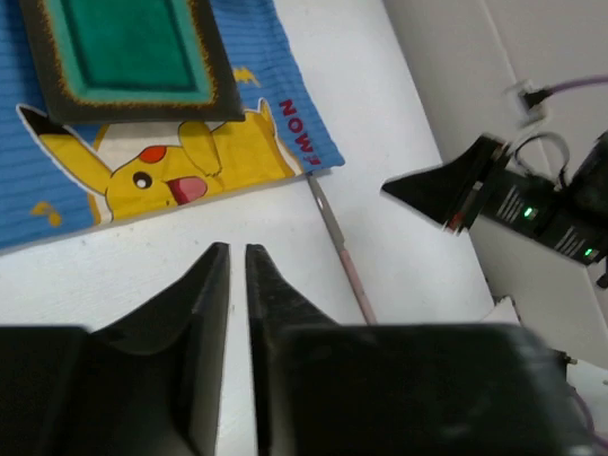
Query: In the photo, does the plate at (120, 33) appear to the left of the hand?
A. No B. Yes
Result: B.
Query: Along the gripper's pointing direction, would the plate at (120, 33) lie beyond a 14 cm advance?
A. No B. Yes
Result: B.
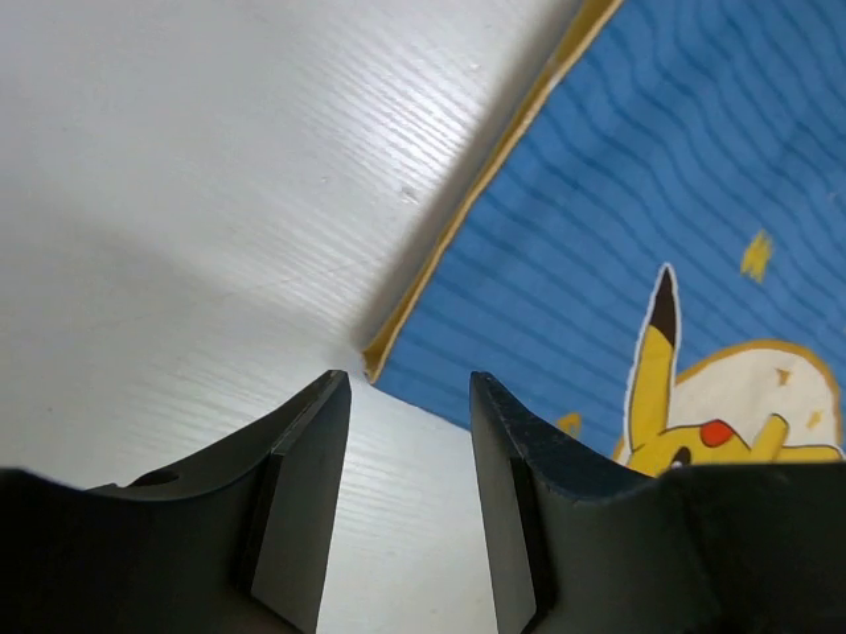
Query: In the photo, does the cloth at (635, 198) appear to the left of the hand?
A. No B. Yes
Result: A.
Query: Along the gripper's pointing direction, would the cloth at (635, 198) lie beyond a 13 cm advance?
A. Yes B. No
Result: B.
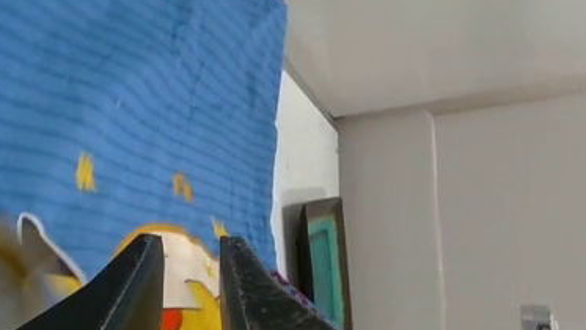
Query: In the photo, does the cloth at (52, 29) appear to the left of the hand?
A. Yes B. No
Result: A.
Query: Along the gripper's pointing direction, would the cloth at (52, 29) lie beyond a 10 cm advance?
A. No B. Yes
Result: B.
